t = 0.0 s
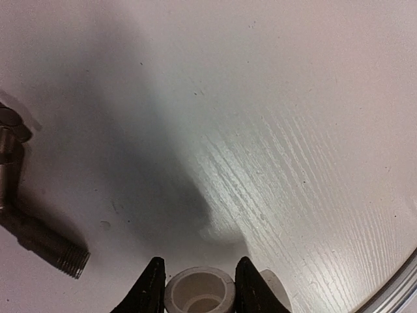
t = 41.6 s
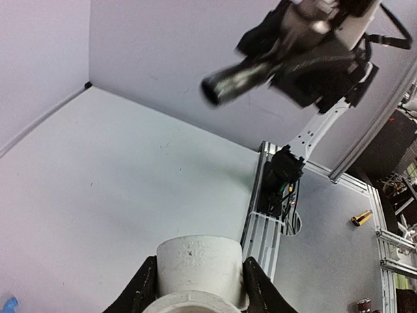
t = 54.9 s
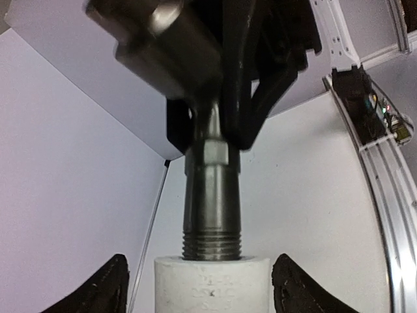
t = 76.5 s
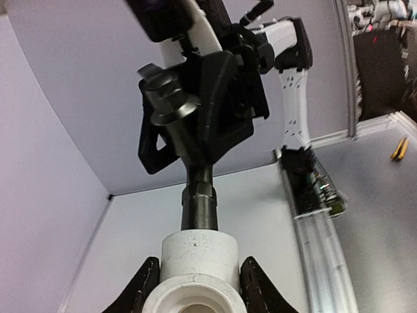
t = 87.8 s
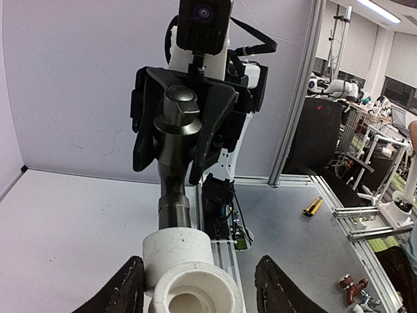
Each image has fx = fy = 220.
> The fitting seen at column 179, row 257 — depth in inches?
3.6
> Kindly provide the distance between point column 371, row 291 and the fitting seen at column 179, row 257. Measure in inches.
27.7
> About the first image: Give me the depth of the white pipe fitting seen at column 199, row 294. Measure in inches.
3.3
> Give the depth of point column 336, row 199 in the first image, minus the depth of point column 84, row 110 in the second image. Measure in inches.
-22.1
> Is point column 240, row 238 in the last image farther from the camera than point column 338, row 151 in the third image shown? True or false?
true
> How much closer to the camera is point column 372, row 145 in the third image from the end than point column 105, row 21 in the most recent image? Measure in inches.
5.3
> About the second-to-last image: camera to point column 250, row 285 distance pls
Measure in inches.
3.0
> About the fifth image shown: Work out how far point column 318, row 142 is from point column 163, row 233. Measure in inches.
59.8
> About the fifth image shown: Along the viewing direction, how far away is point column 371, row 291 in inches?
16.9
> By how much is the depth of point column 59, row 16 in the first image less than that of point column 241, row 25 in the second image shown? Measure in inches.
17.7
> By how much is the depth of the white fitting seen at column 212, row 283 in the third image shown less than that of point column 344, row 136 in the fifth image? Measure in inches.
97.1
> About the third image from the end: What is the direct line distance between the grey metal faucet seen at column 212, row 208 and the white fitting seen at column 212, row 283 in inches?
0.9
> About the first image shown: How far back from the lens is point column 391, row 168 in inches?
5.5
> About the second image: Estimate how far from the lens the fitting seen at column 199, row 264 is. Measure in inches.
2.8
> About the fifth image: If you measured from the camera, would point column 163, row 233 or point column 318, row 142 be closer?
point column 163, row 233
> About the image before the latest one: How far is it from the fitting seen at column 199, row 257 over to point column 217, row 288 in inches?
0.7
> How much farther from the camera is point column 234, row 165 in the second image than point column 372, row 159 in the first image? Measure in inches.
21.5
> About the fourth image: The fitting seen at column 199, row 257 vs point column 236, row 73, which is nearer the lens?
fitting seen at column 199, row 257
